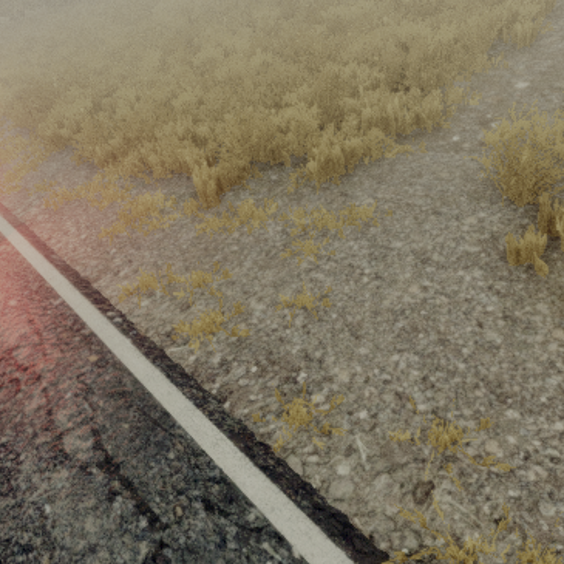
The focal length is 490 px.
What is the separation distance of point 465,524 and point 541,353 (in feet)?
4.28

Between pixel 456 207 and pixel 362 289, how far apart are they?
1326mm

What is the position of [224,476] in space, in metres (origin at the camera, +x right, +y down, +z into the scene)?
(-0.37, 1.19, 3.01)

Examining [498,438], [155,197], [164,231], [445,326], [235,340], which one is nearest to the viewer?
[498,438]

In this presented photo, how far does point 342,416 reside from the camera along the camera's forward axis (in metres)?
3.37

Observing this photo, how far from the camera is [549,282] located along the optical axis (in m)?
3.94

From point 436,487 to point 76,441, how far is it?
92.5 inches

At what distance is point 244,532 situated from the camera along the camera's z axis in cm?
274

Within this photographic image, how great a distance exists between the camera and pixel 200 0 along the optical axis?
1436cm

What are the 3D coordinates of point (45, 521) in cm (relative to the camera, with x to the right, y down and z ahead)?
(-148, 150, 291)

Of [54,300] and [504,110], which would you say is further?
[504,110]

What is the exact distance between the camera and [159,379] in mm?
3718

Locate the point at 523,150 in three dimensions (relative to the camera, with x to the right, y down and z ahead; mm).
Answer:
(1962, -1098, 4475)

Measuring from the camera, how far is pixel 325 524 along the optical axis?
2.75 meters

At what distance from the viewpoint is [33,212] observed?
6.80 metres

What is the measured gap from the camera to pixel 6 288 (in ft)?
16.8

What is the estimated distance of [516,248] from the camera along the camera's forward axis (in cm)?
404

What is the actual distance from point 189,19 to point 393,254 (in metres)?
12.0

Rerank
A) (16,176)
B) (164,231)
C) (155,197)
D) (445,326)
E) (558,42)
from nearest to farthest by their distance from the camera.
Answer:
(445,326) < (164,231) < (155,197) < (558,42) < (16,176)

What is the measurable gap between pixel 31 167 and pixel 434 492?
27.1 ft

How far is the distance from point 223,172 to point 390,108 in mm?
2198

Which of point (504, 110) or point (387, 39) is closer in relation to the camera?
point (504, 110)

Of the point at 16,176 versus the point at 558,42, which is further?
the point at 16,176
